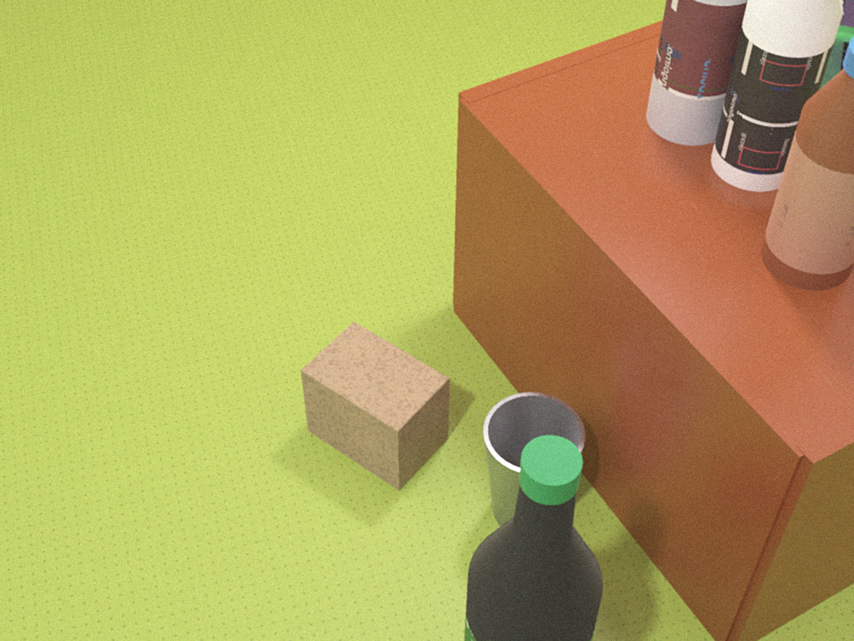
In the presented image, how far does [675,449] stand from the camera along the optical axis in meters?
0.79

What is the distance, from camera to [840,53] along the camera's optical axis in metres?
1.29

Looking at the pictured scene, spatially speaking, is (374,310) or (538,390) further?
(374,310)

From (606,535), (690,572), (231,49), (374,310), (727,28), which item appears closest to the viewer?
(727,28)

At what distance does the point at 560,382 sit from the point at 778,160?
0.772 ft

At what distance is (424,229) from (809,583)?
1.597ft

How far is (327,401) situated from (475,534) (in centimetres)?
15.2

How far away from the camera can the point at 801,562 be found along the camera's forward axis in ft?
2.53

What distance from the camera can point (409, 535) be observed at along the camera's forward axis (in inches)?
35.37

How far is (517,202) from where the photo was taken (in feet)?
2.81

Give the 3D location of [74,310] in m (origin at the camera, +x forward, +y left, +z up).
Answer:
(1.052, 0.313, 0.009)

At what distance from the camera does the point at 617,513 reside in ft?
2.97

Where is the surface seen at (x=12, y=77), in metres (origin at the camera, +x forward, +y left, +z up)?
(1.280, 0.448, 0.263)

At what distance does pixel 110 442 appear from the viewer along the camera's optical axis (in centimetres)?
95.5

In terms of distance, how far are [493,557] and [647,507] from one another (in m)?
0.25

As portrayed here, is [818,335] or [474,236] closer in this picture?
[818,335]

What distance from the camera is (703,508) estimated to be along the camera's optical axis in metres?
0.78
